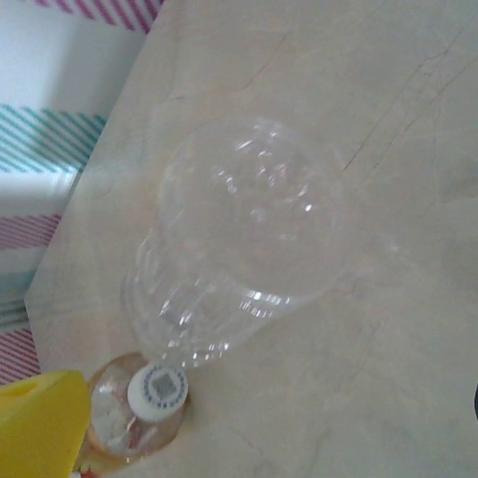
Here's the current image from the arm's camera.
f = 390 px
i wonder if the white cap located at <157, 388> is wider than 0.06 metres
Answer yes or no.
No.
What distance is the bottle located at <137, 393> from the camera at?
Around 0.212 metres.
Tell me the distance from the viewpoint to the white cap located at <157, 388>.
0.213 metres, roughly.
